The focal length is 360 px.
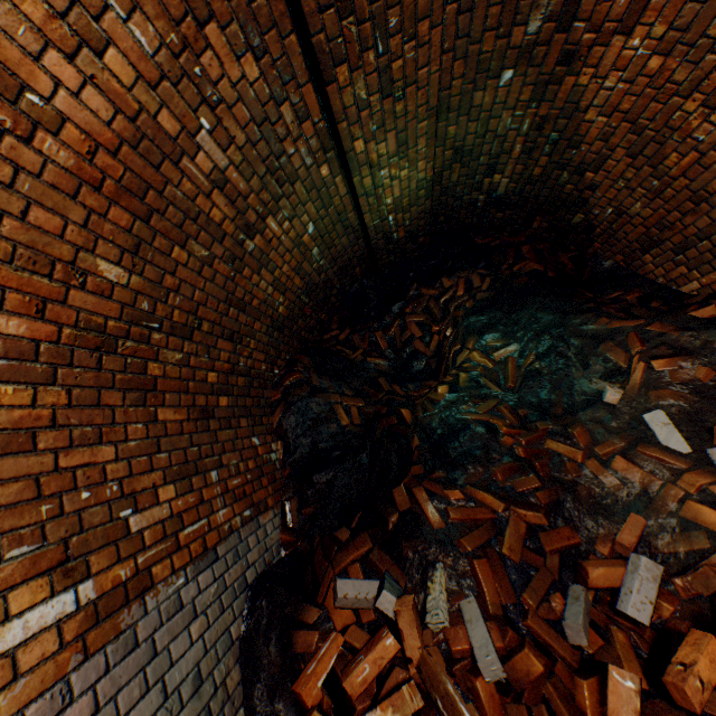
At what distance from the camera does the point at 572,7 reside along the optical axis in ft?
7.33

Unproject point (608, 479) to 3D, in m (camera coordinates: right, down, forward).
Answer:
(1.70, 0.82, 2.43)

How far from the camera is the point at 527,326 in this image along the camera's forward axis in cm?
369

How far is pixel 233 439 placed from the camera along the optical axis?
298 centimetres

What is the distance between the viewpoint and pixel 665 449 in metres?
2.33

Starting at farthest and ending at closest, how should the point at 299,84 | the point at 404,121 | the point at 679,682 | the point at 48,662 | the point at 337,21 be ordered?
1. the point at 404,121
2. the point at 299,84
3. the point at 337,21
4. the point at 679,682
5. the point at 48,662

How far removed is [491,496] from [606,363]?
5.30 ft

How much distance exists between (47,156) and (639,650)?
3643 millimetres

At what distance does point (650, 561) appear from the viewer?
197cm

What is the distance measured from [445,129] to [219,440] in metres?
3.30

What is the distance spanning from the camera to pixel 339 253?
4395 mm

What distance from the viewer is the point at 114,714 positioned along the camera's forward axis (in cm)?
141

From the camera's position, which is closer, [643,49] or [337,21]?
[337,21]

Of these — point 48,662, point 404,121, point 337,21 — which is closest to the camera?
point 48,662

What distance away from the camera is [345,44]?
208 cm

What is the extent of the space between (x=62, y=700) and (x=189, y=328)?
6.22 feet

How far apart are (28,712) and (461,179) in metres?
4.76

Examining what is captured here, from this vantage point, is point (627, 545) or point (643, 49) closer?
point (627, 545)

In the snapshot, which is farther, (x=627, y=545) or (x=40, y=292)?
(x=627, y=545)

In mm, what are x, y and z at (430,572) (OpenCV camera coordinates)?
(403, 1196, 1998)

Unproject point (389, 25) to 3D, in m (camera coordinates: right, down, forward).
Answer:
(0.19, -1.94, 2.08)

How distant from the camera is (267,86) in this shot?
2168 millimetres

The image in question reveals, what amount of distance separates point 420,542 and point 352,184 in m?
2.96
